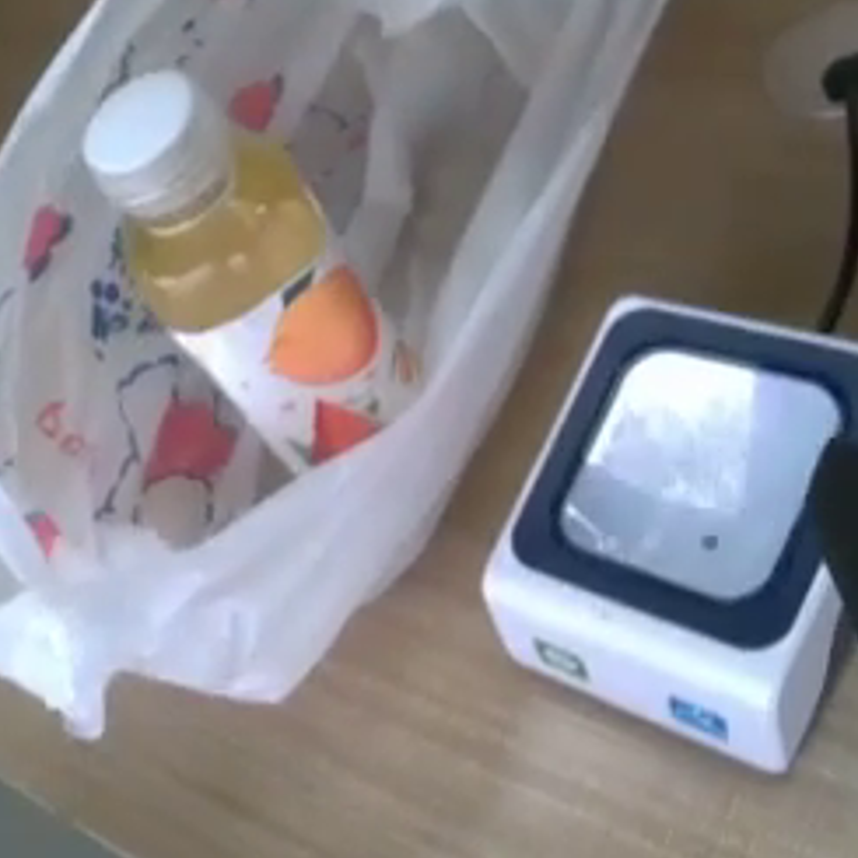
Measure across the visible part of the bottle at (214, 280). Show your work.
True span ≈ 6.1 cm
Edges: (155, 316), (323, 215)
Span in the image = √((323 − 155)² + (316 − 215)²) = 196 px
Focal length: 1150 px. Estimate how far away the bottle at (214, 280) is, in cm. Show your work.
Distance from the camera = focal length × true span / span in the image = 1150 × 6.1 / 196 = 35.8 cm
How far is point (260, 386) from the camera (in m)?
0.38
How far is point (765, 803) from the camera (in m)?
0.34
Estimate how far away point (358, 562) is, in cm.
37.8
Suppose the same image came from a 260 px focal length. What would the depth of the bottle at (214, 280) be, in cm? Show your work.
Distance from the camera = focal length × true span / span in the image = 260 × 6.1 / 196 = 8.1 cm
